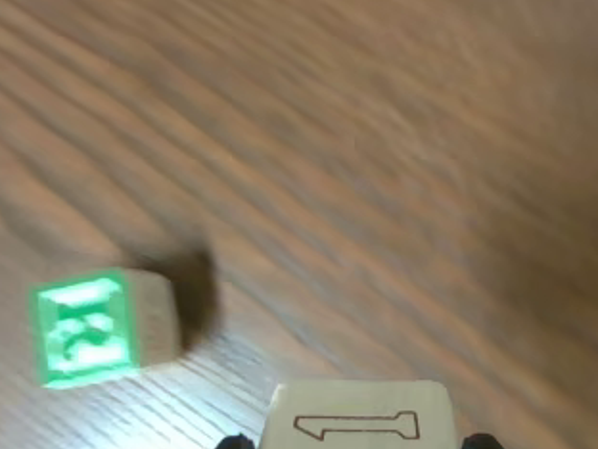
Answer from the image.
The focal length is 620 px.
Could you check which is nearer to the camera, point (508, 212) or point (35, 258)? Point (508, 212).
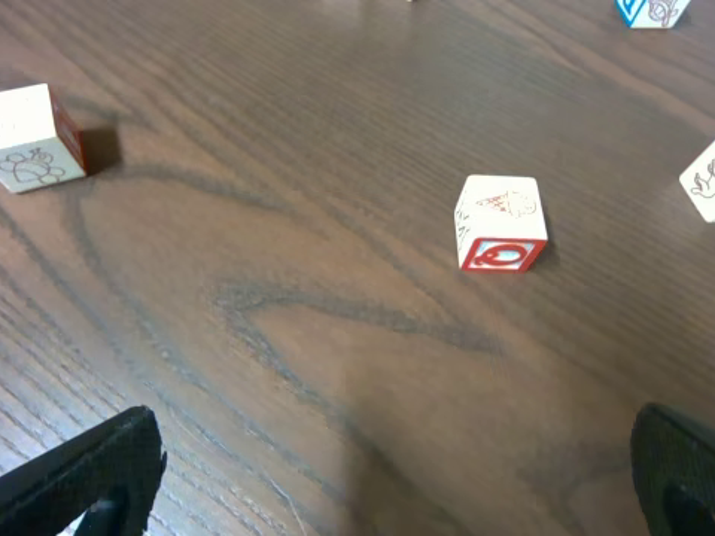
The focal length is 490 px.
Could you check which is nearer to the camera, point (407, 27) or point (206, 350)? Point (206, 350).
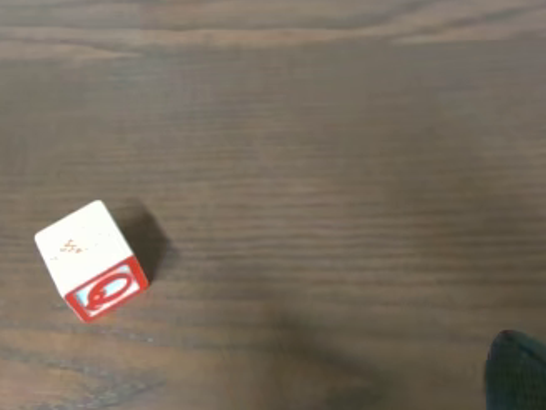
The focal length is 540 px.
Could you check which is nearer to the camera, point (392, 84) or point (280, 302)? Point (280, 302).
